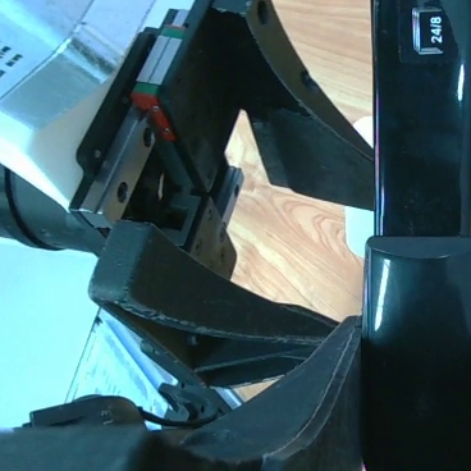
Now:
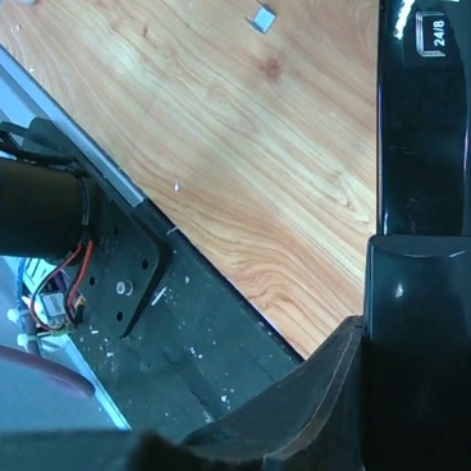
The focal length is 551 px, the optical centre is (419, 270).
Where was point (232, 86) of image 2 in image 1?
hidden
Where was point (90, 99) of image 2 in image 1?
hidden
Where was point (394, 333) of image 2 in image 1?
moved
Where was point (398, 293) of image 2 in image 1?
moved
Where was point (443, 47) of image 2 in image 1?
moved
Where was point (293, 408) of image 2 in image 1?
on the gripper
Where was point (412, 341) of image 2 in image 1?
moved
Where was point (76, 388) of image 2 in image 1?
out of view
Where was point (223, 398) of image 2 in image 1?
out of view
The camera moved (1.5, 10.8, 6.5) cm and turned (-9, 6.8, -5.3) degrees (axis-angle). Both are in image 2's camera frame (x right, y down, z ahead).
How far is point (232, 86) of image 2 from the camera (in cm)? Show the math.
In image 1: hidden, so can't triangulate
Depth: about 33.0 cm
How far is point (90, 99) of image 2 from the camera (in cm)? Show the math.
In image 1: hidden, so can't triangulate
Depth: about 40.5 cm
